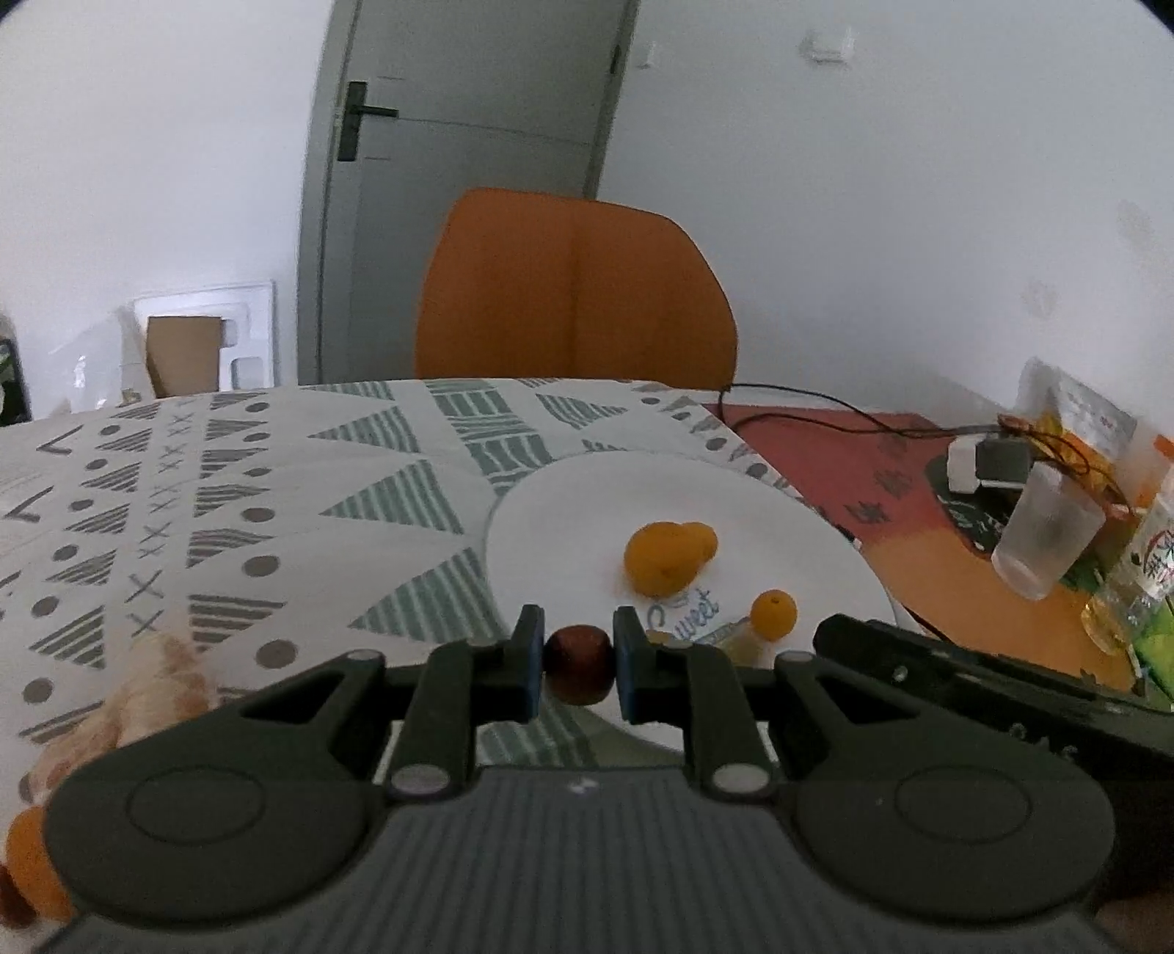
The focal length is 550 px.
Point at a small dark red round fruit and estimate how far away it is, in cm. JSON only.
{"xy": [580, 668], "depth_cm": 12.8}
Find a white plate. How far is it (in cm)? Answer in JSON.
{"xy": [558, 528], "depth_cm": 27.3}
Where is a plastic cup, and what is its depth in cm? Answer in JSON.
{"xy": [1045, 532], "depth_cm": 33.9}
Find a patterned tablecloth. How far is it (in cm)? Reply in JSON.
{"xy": [220, 499], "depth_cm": 26.2}
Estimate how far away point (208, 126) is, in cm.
94.1
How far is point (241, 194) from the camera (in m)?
1.10
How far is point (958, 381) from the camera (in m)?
0.68
